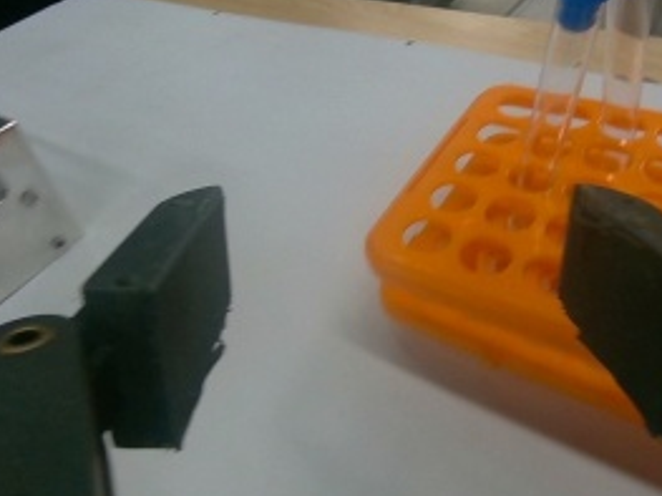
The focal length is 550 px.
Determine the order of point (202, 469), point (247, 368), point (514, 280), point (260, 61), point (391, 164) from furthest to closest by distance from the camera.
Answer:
1. point (260, 61)
2. point (391, 164)
3. point (247, 368)
4. point (202, 469)
5. point (514, 280)

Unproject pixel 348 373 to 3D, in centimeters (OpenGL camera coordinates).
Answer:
(0.7, -5.0, -21.9)

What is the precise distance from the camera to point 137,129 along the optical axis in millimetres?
372

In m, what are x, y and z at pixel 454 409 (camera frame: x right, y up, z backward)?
(0.045, -0.059, -0.200)

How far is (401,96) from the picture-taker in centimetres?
35.0

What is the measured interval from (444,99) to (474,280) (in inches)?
7.67

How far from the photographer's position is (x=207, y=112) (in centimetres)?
37.4

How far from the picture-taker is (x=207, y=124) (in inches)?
14.32

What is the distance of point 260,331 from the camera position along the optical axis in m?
0.240

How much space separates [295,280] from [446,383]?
86 mm

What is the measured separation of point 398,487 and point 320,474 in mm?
27

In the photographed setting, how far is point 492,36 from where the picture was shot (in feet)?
1.406

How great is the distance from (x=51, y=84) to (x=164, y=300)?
17.32 inches

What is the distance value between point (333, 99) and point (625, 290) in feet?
0.990

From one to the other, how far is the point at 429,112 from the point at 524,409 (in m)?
0.198

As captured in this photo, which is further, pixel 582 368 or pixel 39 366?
pixel 582 368

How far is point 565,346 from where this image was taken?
173mm

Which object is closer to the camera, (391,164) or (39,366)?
(39,366)

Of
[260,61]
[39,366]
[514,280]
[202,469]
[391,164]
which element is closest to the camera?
[39,366]

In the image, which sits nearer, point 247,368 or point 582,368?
point 582,368

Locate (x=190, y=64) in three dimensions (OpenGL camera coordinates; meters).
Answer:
(-0.110, 0.144, -0.428)

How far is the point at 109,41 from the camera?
1.587 ft

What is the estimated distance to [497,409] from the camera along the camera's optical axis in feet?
0.647
